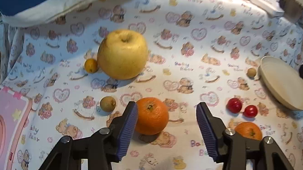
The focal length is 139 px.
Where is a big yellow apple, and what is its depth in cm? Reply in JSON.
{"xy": [122, 54], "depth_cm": 19.8}
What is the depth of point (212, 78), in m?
0.27
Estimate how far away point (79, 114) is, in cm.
17.5
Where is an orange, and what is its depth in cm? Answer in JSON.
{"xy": [151, 115], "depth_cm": 15.6}
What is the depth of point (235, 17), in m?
0.26
